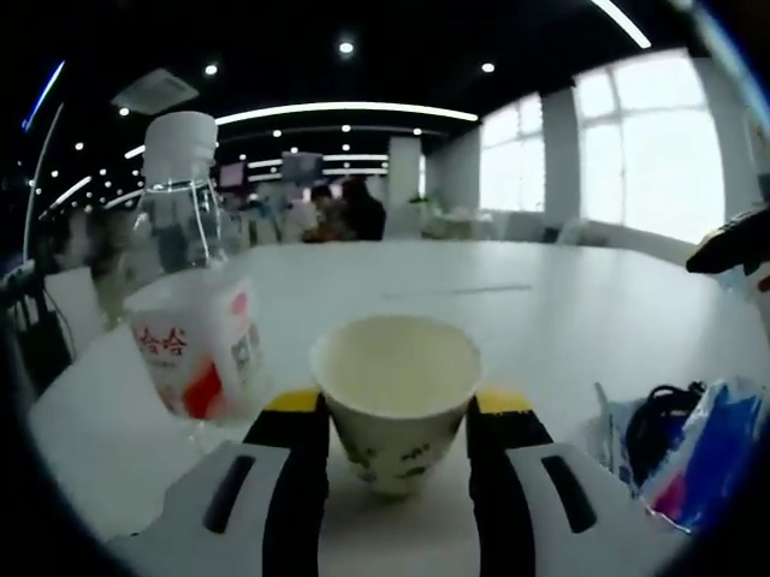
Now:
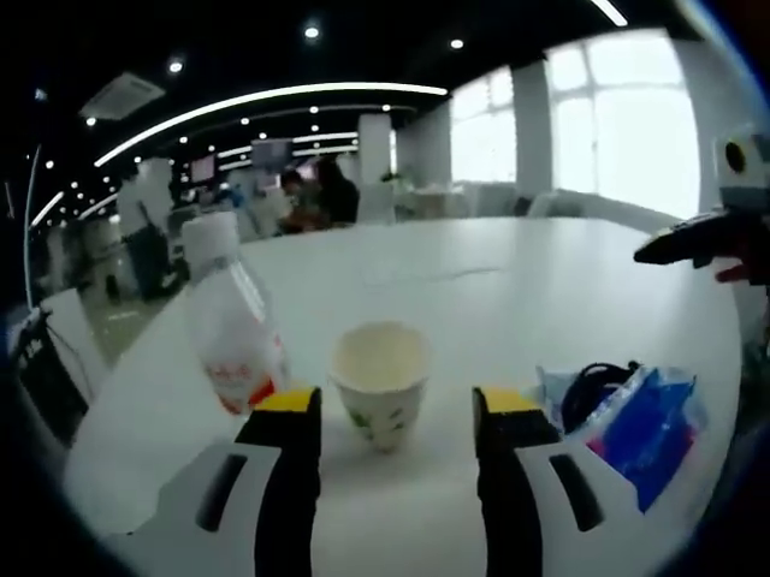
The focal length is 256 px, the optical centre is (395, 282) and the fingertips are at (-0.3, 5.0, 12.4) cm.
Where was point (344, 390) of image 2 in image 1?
[334, 404]
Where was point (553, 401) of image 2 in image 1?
[620, 432]
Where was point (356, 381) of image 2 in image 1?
[353, 394]
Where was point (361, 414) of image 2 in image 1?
[357, 444]
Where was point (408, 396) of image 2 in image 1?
[437, 426]
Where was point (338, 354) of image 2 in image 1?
[333, 349]
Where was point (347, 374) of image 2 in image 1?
[341, 379]
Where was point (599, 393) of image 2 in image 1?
[665, 421]
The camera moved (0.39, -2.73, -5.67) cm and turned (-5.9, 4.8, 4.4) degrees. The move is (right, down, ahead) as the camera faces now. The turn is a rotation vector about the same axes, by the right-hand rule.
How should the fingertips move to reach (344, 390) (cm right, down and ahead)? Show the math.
Match in image 1: (334, 404)
Lens distortion: small
Without the rotation = (334, 404) rotated by (5.9, -4.8, -4.4) degrees = (322, 380)
Shift in x = 322 - 344 = -22 px
Pixels from centre = 322 - 395 = -73 px
Depth = (focal length × move right - pixels from centre × move ahead) / shift = (256 × 0.39 - (-73) × (-5.67)) / (-22) = (99.84 - 413.91) / (-22) = -314.07 / (-22) = 14.3 cm
Right of the camera ≈ -3.1 cm
Down from the camera ≈ 6.5 cm
From the fingertips = (right, down, depth) - fingertips = (-3.1, 6.5, 14.3) - (-0.3, 5.0, 12.4) = (-2.8, 1.5, 1.9) cm
Is that point where the fingertips would close? no
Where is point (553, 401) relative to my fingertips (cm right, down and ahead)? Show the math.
Match in image 1: (620, 432)
Lens distortion: too large to triangulate
Depth by eye ≈ 16.6 cm
Right of the camera ≈ 13.1 cm
Down from the camera ≈ 9.9 cm
From the fingertips = (right, down, depth) - fingertips = (13.1, 9.9, 16.6) - (-0.3, 5.0, 12.4) = (13.4, 4.9, 4.2) cm
Is that point where the fingertips would close? no
